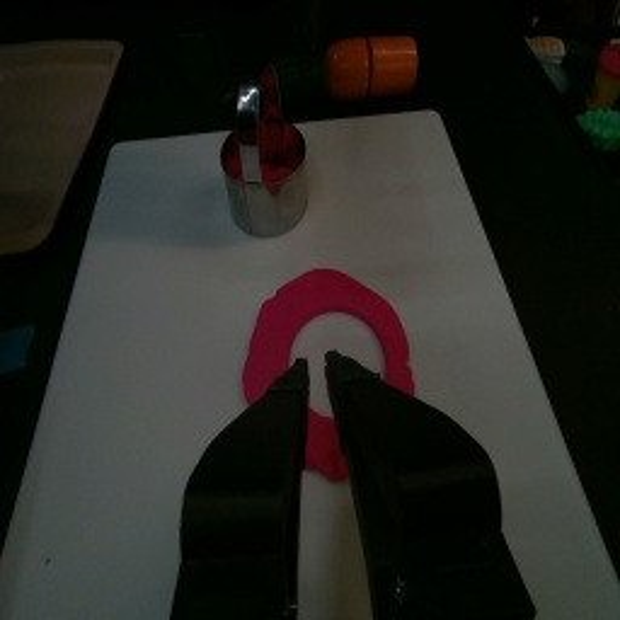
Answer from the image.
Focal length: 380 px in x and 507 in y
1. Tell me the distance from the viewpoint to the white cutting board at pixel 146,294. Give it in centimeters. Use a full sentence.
Looking through the camera, the white cutting board at pixel 146,294 is about 23.2 centimetres away.
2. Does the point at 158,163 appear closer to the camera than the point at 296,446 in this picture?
nope
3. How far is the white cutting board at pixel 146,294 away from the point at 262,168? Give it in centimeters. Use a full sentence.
The estimated distance from the point at 262,168 to the white cutting board at pixel 146,294 is 9.2 centimetres.
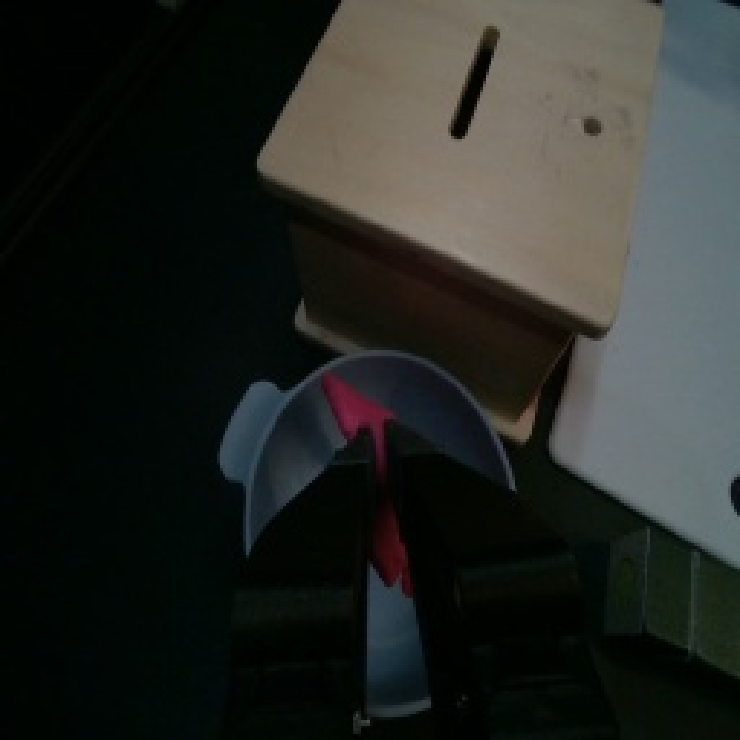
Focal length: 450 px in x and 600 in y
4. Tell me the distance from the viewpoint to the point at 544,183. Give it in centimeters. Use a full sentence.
Looking through the camera, the point at 544,183 is about 17.3 centimetres away.
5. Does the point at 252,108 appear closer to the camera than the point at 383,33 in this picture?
nope
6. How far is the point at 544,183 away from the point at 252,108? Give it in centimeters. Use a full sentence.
The estimated distance from the point at 252,108 to the point at 544,183 is 23.8 centimetres.
